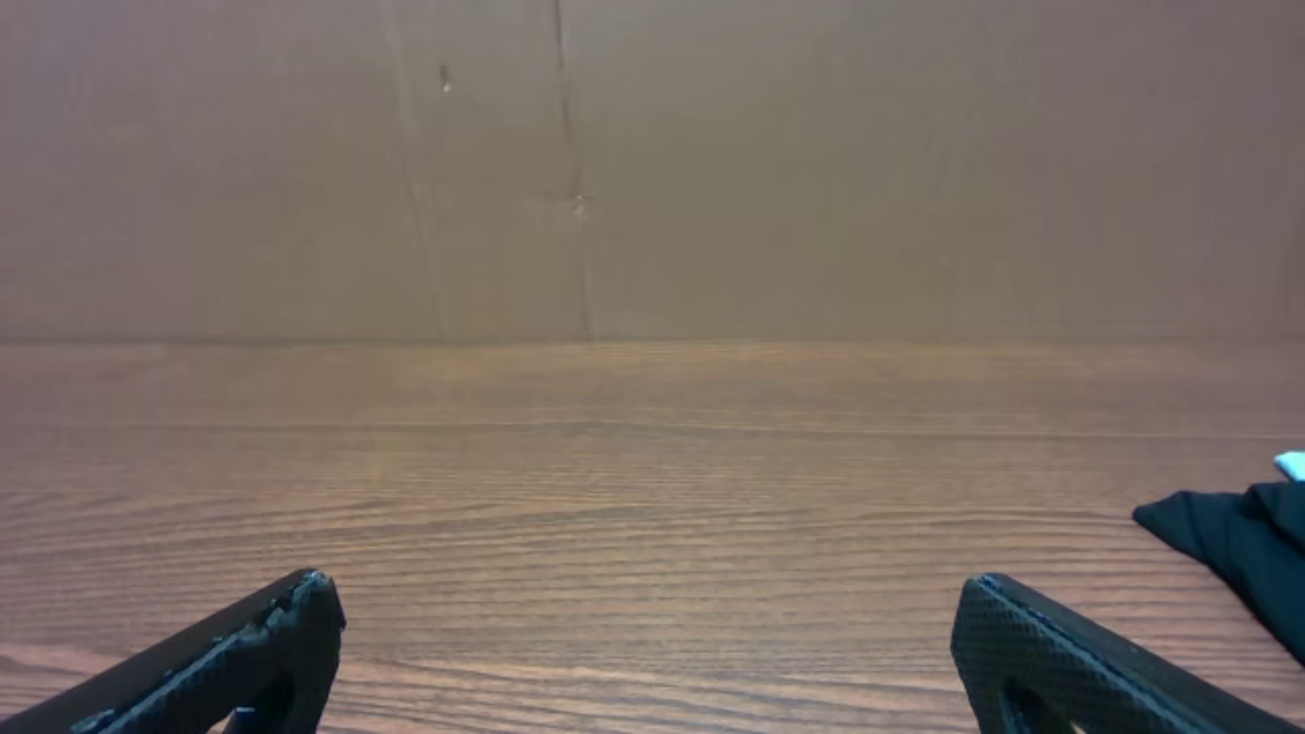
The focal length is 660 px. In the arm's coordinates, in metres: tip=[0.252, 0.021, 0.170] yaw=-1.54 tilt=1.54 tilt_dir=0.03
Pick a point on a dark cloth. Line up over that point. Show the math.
Dark cloth: at (1238, 531)
Going straight down, the gripper lands: below the picture
Offset right in the picture ≈ 0.297 m
Offset up in the picture ≈ 0.197 m
Picture right, in the arm's axes = (cos(yaw), sin(yaw)) = (cos(-1.54), sin(-1.54)) = (0.031, -1.000)
Picture up, in the arm's axes = (-sin(yaw), cos(yaw)) = (1.000, 0.031)
Move = offset right × picture right + offset up × picture up = 0.297 × (0.031, -1.000) + 0.197 × (1.000, 0.031) = (0.206, -0.291) m
New position = tip + move = (0.252, 0.021) + (0.206, -0.291) = (0.458, -0.270) m
Distance to move = √(0.206² + (-0.291)²) = 0.357 m
Lined up before moving (within 0.02 m)? 0.357 ≥ 0.02, so no
